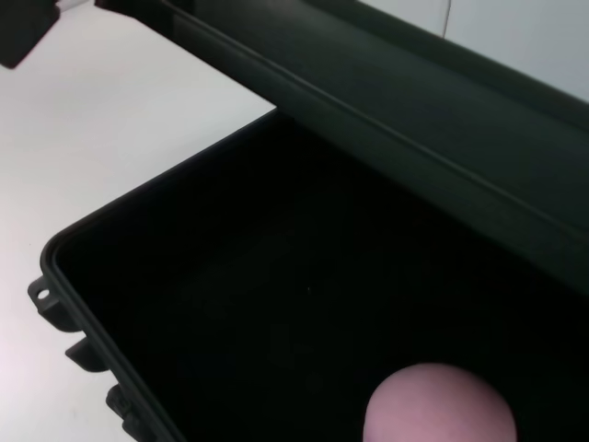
<question>Camera distance of the spot at pixel [17, 424]?</question>
<answer>34 cm.</answer>
<question>Depth check: which is nearer the camera, the spot at pixel [540, 29] or the spot at pixel [213, 150]?</question>
<answer>The spot at pixel [213, 150].</answer>
<question>the depth at the spot at pixel [307, 367]?</question>
<answer>36 cm.</answer>
<question>Which is at less depth: the spot at pixel [50, 371] or the spot at pixel [45, 129]?</question>
<answer>The spot at pixel [50, 371].</answer>
<question>Compute the depth of the spot at pixel [147, 187] in camera coordinates.</question>
<answer>32 cm.</answer>
<question>Distance of the spot at pixel [50, 371] relative to the spot at pixel [307, 367]?</question>
<answer>16 cm.</answer>
